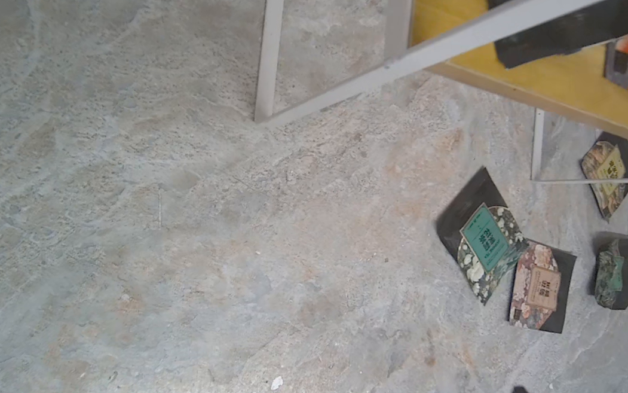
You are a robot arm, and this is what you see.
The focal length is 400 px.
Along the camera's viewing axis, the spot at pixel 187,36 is 251 mm out.
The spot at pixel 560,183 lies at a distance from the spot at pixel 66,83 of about 427 mm.
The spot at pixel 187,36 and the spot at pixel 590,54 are 218 mm apart.
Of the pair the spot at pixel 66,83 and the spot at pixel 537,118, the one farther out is the spot at pixel 537,118.
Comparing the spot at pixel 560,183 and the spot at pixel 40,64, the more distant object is the spot at pixel 560,183.
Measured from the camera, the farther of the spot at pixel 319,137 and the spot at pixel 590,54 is the spot at pixel 319,137.
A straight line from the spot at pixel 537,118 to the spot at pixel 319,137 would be 237 mm long.
